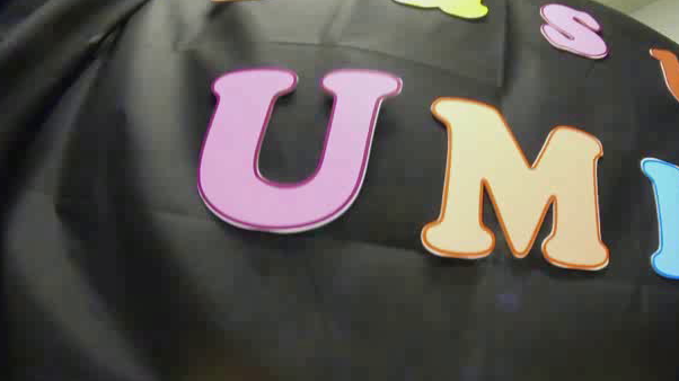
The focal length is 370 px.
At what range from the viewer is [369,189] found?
1.765 feet

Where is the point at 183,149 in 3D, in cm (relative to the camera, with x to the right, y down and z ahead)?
(-27.1, -9.4, 58.5)

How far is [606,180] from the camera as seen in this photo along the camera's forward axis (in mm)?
495

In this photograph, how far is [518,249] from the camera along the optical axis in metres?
0.478

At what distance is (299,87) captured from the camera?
1.994 feet

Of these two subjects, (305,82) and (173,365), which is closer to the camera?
(173,365)

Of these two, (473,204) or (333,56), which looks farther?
(333,56)

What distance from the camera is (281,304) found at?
0.506 m

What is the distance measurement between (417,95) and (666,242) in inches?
20.78

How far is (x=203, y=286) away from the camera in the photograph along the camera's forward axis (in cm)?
52.4

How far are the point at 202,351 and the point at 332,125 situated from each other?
449mm

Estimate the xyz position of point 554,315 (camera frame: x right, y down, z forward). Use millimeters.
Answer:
(321, 203, 439)

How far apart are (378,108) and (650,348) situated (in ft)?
2.148

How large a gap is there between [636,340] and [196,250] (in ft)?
2.455

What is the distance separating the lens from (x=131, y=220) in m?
0.554

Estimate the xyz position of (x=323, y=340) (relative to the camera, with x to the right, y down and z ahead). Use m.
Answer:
(-0.031, 0.243, 0.482)

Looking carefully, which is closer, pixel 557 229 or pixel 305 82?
pixel 557 229

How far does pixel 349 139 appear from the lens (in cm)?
55.3

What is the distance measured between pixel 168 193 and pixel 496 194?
52.7 cm

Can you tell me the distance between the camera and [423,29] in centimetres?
64.0

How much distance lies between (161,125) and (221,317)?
0.395m
